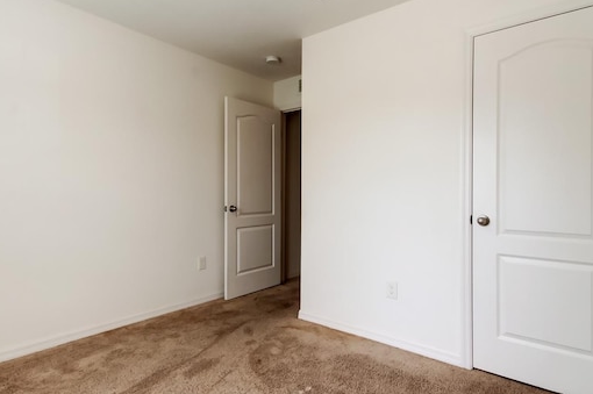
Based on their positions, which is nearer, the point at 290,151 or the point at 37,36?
the point at 37,36

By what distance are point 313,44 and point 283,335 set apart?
2.37m

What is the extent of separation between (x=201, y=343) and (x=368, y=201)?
1.58m

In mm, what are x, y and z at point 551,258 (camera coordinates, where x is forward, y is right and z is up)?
(1983, 1391, -331)

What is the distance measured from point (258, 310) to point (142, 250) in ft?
3.80

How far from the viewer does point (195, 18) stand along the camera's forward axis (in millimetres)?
2601

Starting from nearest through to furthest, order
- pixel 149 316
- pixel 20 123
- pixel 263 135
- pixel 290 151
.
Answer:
pixel 20 123
pixel 149 316
pixel 263 135
pixel 290 151

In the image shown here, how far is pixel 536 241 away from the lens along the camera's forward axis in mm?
2026

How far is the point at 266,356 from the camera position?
235 cm

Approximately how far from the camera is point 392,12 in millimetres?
2487

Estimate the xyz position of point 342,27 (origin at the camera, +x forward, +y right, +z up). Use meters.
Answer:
(2.75, 0.37, 1.37)

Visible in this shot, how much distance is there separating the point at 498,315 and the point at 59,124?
314cm

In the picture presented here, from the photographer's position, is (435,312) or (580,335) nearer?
(580,335)

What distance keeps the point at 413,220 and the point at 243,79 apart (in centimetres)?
247

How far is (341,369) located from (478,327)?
0.88 m

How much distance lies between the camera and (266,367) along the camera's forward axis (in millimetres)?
2194

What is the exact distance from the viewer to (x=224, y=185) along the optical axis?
354 cm

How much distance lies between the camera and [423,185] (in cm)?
238

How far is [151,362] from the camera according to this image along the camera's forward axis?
2242mm

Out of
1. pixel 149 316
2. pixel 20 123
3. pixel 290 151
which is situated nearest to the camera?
pixel 20 123

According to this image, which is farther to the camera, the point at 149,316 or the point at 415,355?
the point at 149,316

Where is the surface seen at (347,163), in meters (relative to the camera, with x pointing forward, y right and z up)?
(2.76, 0.40, 0.27)

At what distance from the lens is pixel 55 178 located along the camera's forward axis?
239 centimetres
